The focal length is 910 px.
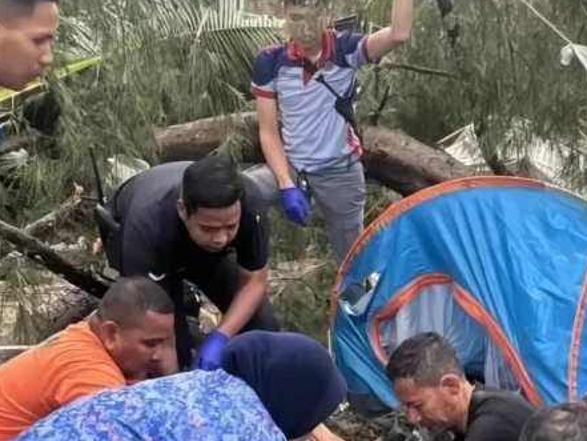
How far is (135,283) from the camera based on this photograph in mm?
1761

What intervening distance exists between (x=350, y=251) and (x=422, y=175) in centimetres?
50

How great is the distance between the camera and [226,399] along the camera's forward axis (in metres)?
1.19

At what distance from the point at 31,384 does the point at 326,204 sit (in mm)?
1650

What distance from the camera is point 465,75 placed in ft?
9.48

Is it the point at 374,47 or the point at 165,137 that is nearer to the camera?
the point at 374,47

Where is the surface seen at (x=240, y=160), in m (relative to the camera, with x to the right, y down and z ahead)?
(-0.21, -0.23, 3.57)

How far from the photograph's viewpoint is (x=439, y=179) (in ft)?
10.9

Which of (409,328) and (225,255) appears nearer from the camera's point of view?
(225,255)

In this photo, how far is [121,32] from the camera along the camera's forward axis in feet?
9.44

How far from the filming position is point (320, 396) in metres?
1.75

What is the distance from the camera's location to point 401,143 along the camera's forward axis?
11.3 feet

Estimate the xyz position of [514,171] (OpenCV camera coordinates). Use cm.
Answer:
(75, -17, 308)

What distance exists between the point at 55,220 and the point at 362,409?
131 centimetres

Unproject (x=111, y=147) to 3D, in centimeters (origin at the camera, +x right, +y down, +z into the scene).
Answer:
(-60, -24, 300)

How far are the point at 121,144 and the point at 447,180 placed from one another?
110cm

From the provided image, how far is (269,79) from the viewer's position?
3.04 meters

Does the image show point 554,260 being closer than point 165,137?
Yes

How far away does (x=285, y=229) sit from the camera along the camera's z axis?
3.51 meters

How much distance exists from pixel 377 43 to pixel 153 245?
102 cm

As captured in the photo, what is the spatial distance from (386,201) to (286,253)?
524 millimetres
